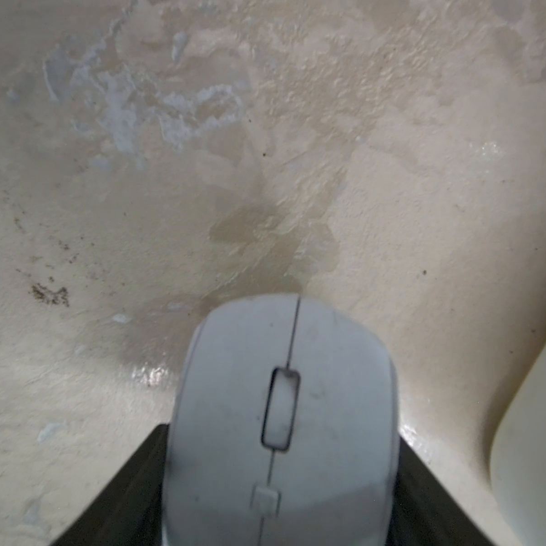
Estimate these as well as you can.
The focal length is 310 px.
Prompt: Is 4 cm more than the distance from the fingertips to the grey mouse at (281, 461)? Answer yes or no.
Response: yes

